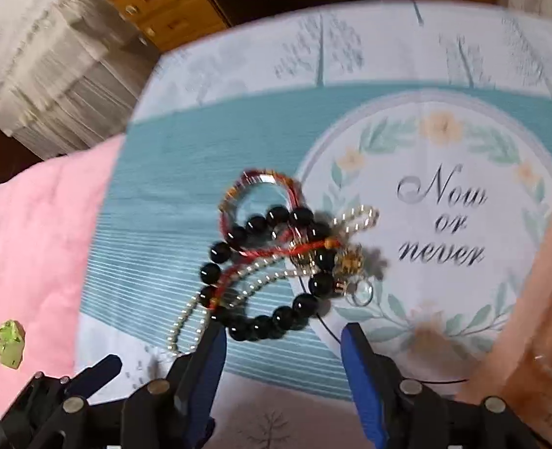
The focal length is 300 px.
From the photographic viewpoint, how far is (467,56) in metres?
0.188

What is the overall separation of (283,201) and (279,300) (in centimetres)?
6.8

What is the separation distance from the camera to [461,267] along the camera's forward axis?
0.148m

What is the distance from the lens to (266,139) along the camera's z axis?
233mm

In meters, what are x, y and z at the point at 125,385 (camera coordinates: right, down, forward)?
(-0.135, 0.138, 0.212)

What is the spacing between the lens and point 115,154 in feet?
1.796

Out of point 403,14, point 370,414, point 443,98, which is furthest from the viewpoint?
point 403,14

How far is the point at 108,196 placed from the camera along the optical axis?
301 mm

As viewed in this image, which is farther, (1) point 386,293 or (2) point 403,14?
(2) point 403,14

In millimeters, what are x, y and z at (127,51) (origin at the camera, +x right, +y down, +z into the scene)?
(-589, -703, 937)

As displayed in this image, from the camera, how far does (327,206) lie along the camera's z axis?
7.61 inches

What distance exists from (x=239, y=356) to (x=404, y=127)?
0.636 feet

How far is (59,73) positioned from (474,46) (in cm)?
144.7

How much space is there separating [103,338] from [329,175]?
25.0cm

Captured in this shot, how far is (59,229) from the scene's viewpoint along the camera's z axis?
0.570 metres

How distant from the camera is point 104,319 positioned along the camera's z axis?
0.245m

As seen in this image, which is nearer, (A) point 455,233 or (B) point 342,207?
(A) point 455,233
